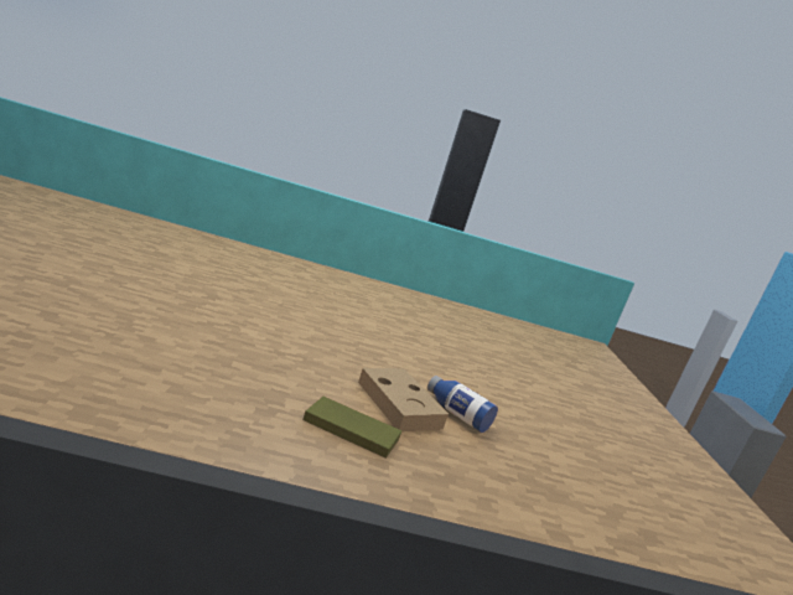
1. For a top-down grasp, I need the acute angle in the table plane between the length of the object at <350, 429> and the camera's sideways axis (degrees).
19
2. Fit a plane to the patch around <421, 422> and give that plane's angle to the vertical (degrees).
0
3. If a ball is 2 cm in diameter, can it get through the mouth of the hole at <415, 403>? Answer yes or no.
Yes
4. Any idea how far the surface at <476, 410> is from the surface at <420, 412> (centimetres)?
10
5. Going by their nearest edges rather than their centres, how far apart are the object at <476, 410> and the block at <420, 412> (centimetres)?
2
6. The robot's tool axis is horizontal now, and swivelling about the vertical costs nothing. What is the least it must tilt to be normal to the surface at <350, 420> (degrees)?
90
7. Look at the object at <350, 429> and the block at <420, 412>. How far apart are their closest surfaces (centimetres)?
2
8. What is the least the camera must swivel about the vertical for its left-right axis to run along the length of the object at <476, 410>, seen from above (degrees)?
41
